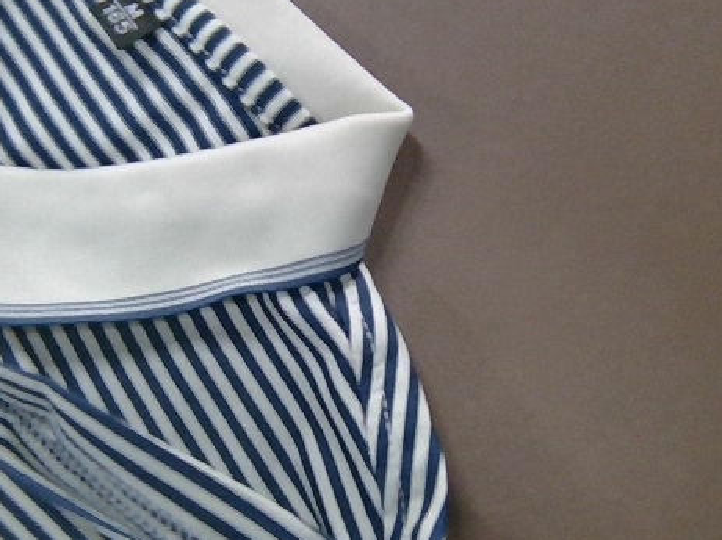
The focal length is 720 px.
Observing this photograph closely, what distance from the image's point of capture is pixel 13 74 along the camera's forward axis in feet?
0.667

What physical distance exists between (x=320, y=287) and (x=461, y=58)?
75 millimetres

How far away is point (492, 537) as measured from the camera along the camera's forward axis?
0.179 m

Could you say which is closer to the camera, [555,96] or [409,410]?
[409,410]

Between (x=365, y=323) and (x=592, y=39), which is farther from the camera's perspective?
(x=592, y=39)

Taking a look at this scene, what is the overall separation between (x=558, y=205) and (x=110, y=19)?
0.133m

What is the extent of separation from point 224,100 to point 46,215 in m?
0.057

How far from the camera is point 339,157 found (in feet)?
0.615

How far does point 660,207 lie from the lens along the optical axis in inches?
7.68

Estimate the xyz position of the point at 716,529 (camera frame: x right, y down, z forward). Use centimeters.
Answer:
(8.7, 6.4, 17.9)

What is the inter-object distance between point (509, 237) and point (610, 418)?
0.173ft

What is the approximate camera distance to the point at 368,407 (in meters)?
0.179

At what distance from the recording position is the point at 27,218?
19.1 cm

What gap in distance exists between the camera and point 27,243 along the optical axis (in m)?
0.189

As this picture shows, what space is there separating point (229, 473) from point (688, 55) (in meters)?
0.165

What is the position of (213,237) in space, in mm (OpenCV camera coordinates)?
(-38, -9, 188)

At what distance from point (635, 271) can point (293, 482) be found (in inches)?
4.07

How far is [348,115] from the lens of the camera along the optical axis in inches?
7.71

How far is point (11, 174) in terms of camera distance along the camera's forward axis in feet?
0.635

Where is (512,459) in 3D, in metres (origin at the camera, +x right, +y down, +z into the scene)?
(0.038, 0.048, 0.182)

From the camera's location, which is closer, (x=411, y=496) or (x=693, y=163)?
(x=411, y=496)
